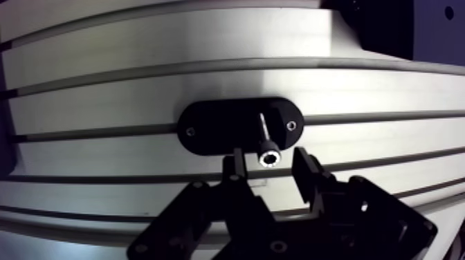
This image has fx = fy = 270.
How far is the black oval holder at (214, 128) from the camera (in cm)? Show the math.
True span: about 10.4 cm
Opposite edges: (177, 129), (304, 123)
Span in the image = sqrt((304 - 177)^2 + (129 - 123)^2) = 127 px
Depth = focal length * true span / span in the image = 270 * 10.4 / 127 = 22.1 cm
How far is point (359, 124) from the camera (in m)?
0.22
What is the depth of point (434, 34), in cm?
12.4
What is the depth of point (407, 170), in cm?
24.4
